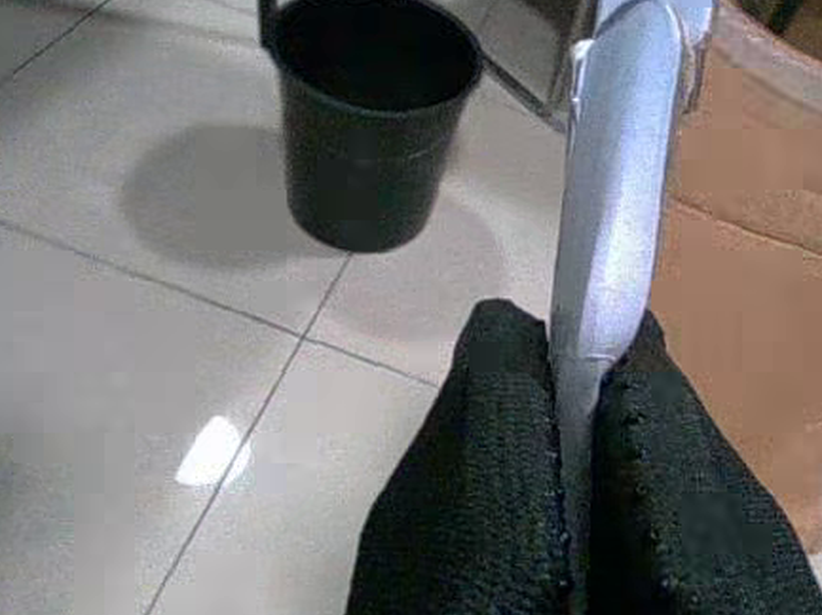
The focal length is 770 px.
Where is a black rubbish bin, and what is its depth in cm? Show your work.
Position in the image: (378, 158)
Edges: (281, 87), (447, 147)
Span in the image = √((447 - 281)² + (147 - 87)²) = 177 px
True span ≈ 19.5 cm
Depth = focal length · true span / span in the image = 770 · 19.5 / 177 = 84.8 cm
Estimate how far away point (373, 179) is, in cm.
89.3
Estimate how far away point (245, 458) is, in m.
0.815
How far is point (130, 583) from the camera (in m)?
0.719
